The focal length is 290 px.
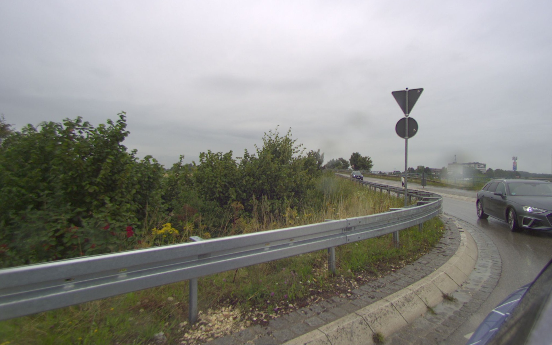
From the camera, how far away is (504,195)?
874cm

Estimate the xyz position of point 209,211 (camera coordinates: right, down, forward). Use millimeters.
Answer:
(-1709, 1111, 7733)

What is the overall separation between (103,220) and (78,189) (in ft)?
2.68

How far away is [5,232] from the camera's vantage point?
17.2 feet

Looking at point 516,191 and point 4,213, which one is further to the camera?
point 516,191

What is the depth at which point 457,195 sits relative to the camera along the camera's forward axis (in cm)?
1967

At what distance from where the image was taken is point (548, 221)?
7.06 m

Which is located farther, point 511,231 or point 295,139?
point 295,139

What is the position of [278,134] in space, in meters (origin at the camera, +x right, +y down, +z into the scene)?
(0.22, -1.23, 10.59)

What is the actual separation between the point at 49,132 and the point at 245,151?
5.40 meters

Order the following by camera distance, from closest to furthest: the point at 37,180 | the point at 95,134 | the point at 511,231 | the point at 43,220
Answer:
the point at 43,220, the point at 95,134, the point at 37,180, the point at 511,231

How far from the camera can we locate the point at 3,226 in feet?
15.5

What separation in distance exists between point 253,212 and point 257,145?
264 cm

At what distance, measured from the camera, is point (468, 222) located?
936 cm

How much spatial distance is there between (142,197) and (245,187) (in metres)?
2.78

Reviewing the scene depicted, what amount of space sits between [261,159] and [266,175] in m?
1.23

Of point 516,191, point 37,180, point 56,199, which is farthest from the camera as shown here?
point 516,191

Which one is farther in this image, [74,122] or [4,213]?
[74,122]

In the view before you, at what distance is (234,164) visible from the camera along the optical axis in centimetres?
966

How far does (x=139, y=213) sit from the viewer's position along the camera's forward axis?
21.7 feet

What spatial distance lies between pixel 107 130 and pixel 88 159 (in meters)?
0.72

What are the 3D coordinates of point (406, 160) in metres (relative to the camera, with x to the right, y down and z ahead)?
(3.78, -0.23, 8.01)

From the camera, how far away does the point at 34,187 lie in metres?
5.34
